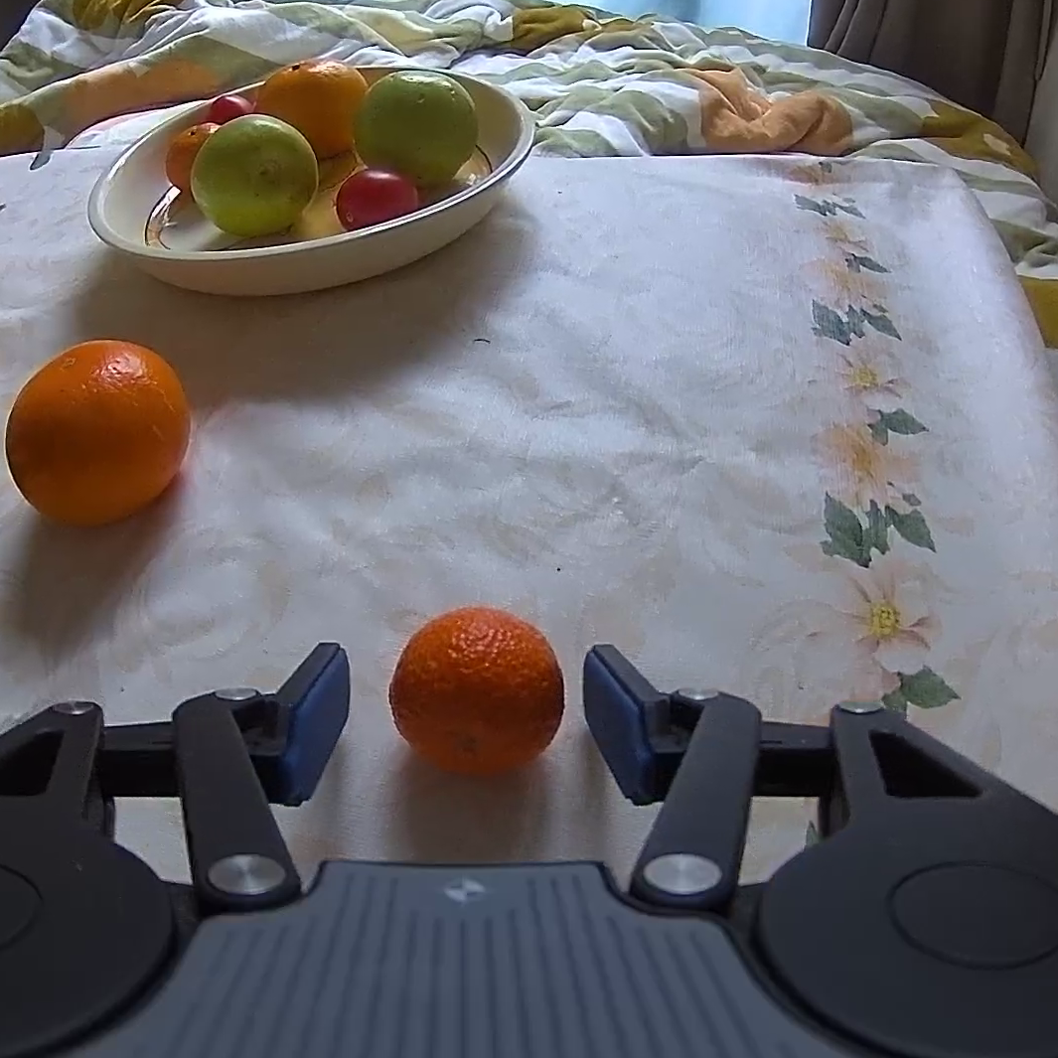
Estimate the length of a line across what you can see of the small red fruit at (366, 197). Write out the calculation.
Real size ≈ 3.0 cm
Opposite edges: (336, 207), (411, 183)
Apparent size = √((411 - 336)² + (207 - 183)²) = 79 px
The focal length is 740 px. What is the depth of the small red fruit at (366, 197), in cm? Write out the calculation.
Depth = focal length × real size / apparent size = 740 × 3.0 / 79 = 28.1 cm
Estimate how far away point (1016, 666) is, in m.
0.15
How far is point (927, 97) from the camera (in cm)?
82.3
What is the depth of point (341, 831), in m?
0.14
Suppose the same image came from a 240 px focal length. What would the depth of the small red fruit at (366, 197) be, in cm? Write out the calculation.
Depth = focal length × real size / apparent size = 240 × 3.0 / 79 = 9.1 cm
